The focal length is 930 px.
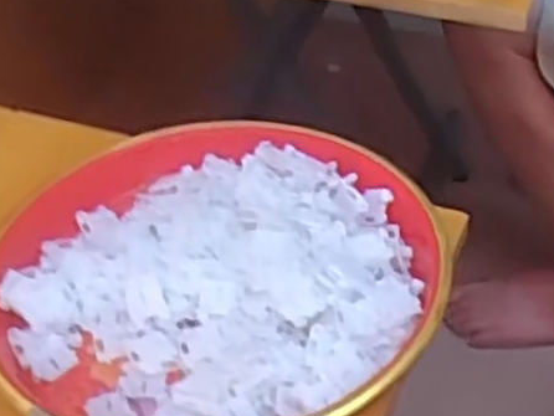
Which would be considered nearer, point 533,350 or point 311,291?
point 311,291

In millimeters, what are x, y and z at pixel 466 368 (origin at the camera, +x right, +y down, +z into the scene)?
(217, 183, 1049)

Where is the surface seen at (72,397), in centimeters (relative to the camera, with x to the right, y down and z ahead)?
(-9.0, 8.4, 41.9)

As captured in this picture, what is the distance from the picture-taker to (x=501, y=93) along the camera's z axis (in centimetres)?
86.2

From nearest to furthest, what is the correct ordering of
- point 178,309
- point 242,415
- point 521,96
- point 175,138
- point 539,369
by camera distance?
point 242,415 < point 178,309 < point 175,138 < point 521,96 < point 539,369

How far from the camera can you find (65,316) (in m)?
0.444

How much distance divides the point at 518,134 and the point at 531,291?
0.767 feet

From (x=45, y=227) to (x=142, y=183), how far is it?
2.36 inches

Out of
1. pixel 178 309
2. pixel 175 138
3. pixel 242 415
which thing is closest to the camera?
pixel 242 415

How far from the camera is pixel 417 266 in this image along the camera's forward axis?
0.464 m

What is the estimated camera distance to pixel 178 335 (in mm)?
433

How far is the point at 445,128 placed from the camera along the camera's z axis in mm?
1255

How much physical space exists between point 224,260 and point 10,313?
10.2 cm

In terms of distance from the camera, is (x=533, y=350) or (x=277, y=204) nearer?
(x=277, y=204)

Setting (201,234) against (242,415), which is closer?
(242,415)

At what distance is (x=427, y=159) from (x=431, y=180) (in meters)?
0.031

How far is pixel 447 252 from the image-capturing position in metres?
0.461

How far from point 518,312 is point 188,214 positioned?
656 millimetres

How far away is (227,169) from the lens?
51.5 cm

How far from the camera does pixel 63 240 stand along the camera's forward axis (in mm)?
494

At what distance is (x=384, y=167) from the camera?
0.490 m

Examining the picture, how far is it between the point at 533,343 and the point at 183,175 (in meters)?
0.645

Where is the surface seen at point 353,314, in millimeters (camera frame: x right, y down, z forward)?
(35, 48, 419)
